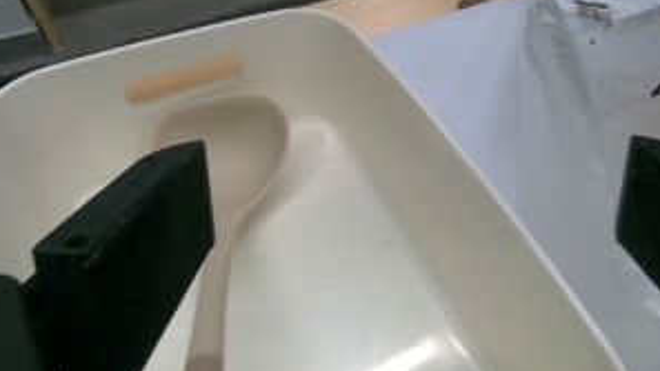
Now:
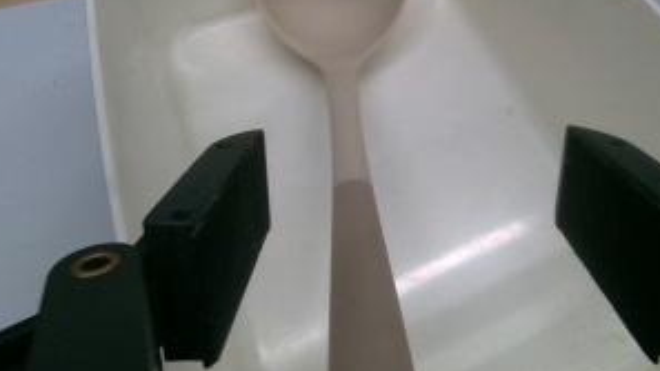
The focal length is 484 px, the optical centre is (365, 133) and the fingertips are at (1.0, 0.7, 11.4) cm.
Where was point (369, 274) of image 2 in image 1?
out of view
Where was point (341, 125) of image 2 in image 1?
[208, 290]
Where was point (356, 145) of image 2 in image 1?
[215, 316]
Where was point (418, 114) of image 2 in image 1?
[304, 254]
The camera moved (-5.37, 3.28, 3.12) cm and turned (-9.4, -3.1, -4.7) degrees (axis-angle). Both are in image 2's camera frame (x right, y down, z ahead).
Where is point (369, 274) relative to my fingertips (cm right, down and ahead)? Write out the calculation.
In image 1: out of view, so can't triangulate
Depth by eye ≈ 12.3 cm
Right of the camera = (x - centre x) × depth / focal length = (369 - 365) × 12.3 / 484 = 0.1 cm
Down from the camera = (y - centre y) × depth / focal length = (274 - 133) × 12.3 / 484 = 3.6 cm
Offset = (right, down, depth) - fingertips = (0.1, 3.6, 12.3) - (1.0, 0.7, 11.4) = (-0.9, 2.9, 0.9) cm
Between the fingers? no
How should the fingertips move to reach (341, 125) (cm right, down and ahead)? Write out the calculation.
In image 1: (208, 290)
Lens distortion: small
Without the rotation = (208, 290) rotated by (9.4, 3.1, 4.7) degrees = (233, 193)
Shift in x = 233 - 341 = -108 px
Pixels from centre = 233 - 365 = -132 px
Depth = (focal length × move right - pixels from centre × move ahead) / shift = (484 × (-5.37) - (-132) × 3.12) / (-108) = (-2599.08 - (-411.84)) / (-108) = -2187.24 / (-108) = 20.3 cm
Right of the camera = (x - centre x) × depth / focal length = (341 - 365) × 20.3 / 484 = -1.0 cm
Down from the camera = (y - centre y) × depth / focal length = (125 - 133) × 20.3 / 484 = -0.3 cm
Offset = (right, down, depth) - fingertips = (-1.0, -0.3, 20.3) - (1.0, 0.7, 11.4) = (-2.0, -1.0, 8.9) cm
Between the fingers? no
